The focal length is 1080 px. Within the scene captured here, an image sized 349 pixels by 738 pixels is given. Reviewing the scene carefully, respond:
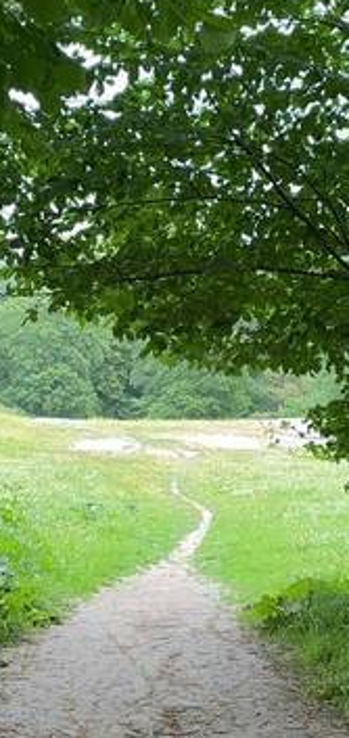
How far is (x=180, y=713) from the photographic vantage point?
26.5 feet

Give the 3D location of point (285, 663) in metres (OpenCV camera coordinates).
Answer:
(1.01, 2.69, 9.83)

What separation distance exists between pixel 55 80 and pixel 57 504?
61.2 feet

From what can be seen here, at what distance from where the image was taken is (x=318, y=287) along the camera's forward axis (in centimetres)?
880

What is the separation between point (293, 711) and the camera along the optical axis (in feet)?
26.7

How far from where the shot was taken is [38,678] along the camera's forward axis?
8.80 meters

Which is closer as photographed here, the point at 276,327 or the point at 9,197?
the point at 9,197

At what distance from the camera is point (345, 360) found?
380 inches

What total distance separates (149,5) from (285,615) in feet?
27.4

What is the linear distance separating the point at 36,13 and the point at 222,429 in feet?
187

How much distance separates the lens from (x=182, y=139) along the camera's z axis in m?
6.85

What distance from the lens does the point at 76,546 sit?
16.9 m

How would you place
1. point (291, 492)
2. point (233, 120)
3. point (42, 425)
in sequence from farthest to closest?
1. point (42, 425)
2. point (291, 492)
3. point (233, 120)

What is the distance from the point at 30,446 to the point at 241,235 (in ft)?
106

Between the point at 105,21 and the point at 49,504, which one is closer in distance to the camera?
the point at 105,21

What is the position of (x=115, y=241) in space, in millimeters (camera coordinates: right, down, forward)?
(-475, -1030, 8749)

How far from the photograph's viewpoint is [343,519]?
2250cm

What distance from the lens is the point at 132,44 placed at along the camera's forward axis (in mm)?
7453

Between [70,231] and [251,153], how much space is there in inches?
65.5

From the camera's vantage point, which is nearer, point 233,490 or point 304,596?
point 304,596

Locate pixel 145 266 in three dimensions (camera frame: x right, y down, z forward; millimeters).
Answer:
(-229, -793, 8390)

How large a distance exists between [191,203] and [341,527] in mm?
13905

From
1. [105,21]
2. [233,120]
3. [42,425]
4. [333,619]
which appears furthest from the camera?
[42,425]
